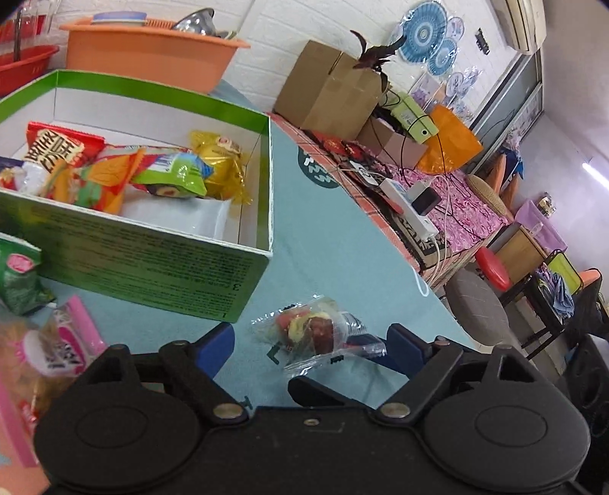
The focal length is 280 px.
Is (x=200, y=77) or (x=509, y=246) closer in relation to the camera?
(x=200, y=77)

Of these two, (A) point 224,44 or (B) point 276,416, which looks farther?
(A) point 224,44

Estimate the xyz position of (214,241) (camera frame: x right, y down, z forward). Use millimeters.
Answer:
(-44, -9, 121)

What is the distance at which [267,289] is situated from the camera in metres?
0.208

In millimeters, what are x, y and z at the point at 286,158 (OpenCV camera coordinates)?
(-36, -141, 372)

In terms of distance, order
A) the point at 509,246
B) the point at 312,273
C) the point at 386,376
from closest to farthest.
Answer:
the point at 386,376 < the point at 312,273 < the point at 509,246

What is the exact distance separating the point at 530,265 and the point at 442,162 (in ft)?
4.911

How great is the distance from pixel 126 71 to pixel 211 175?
274 millimetres

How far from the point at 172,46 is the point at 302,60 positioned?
484 millimetres

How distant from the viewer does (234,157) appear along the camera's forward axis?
21.4cm

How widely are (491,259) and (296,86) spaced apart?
4.476ft

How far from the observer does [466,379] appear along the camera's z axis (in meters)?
0.083

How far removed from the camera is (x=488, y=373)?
0.073m

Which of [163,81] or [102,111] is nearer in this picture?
[102,111]

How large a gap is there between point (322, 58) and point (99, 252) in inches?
28.36

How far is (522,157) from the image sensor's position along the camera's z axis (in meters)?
2.545

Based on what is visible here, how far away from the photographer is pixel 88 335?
0.377 ft

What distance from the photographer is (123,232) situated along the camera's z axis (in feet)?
0.347

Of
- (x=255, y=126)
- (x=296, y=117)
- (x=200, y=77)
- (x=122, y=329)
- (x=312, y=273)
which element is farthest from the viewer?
(x=296, y=117)

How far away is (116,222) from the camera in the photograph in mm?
101

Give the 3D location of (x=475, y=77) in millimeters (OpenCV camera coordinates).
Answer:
(921, -1042, 1159)

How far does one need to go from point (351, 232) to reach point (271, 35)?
60.6cm

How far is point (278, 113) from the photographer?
739mm
